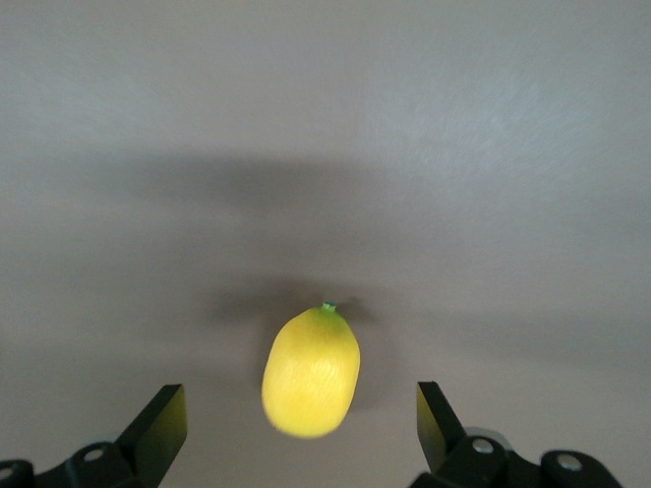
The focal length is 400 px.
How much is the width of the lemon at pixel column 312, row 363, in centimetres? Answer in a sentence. A gripper closing on the lemon at pixel column 312, row 363 needs an opening of about 5.6 cm.
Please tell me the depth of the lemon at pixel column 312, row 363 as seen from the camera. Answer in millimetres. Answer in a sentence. In this image, the depth of the lemon at pixel column 312, row 363 is roughly 234 mm.
